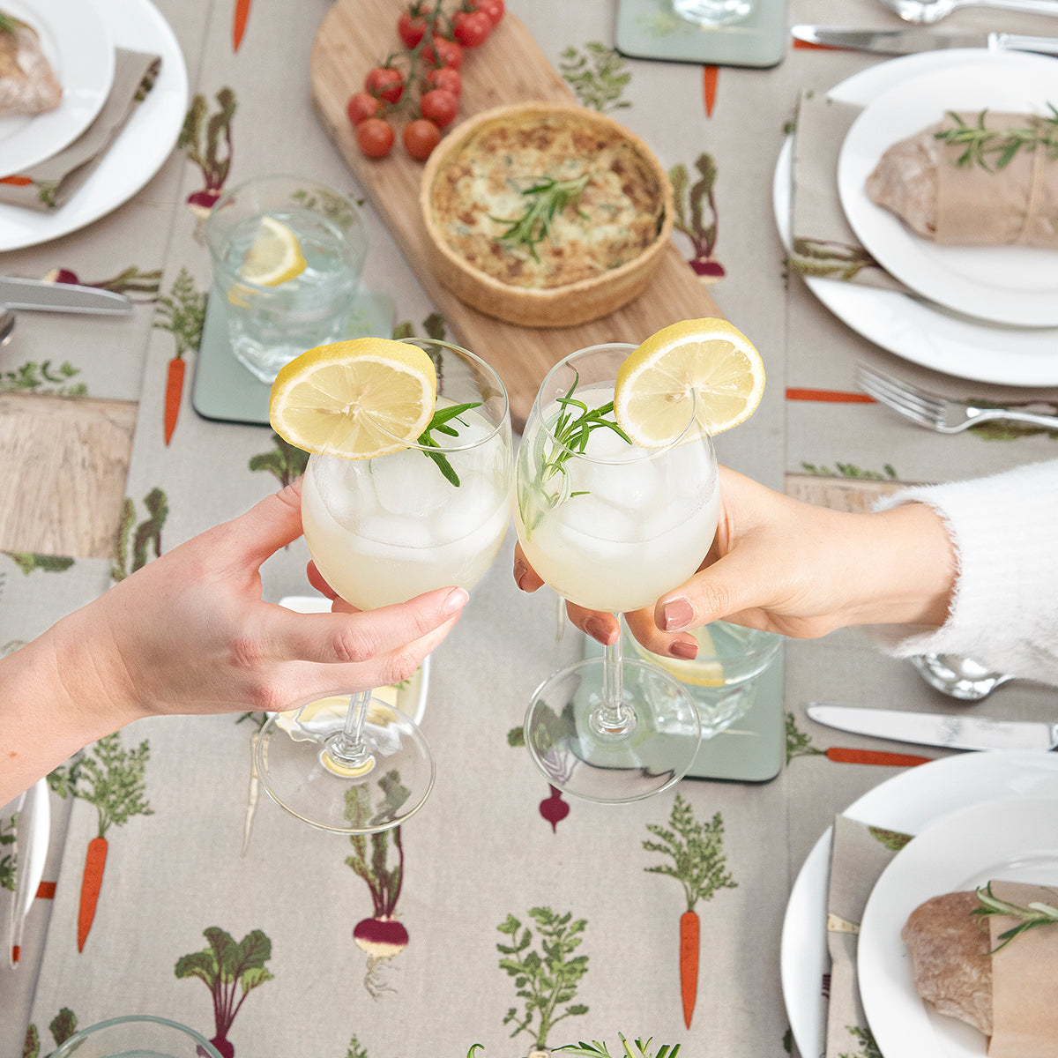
**Width across the lemonade drink located at x=613, y=512, please.
A. 4.4 centimeters
B. 8.3 centimeters**
B

**What's the savoury tart's width?
A. 14.4 centimeters
B. 31.5 centimeters
C. 6.5 centimeters**
A

**To grasp the glass tumbler located at x=298, y=295, what opening width is needed?
A. 8.1 centimeters
B. 5.2 centimeters**
A

**Which has the lower depth value, the glass tumbler located at x=298, y=295 or the lemonade drink located at x=613, y=512?
A. the lemonade drink
B. the glass tumbler**
A

**Is the second wine glass located at x=383, y=567 or the linen napkin located at x=824, y=201 the nearer one?
A. the second wine glass
B. the linen napkin**
A

**Give the depth of the mint green coaster located at x=742, y=736 relative to the camera.
A. 166.7 centimeters
B. 361.1 centimeters
C. 76.9 centimeters
D. 35.5 centimeters**
C

